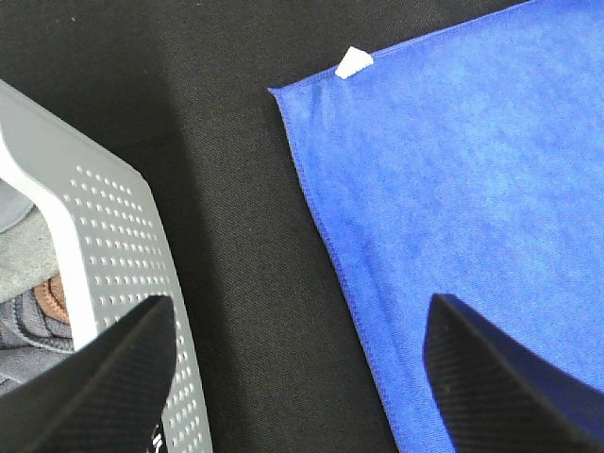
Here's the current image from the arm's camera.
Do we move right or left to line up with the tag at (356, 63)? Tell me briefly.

Right!

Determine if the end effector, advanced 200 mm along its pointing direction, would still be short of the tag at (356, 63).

Yep.

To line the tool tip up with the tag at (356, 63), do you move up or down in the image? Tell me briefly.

Up, toward the tag at (356, 63).

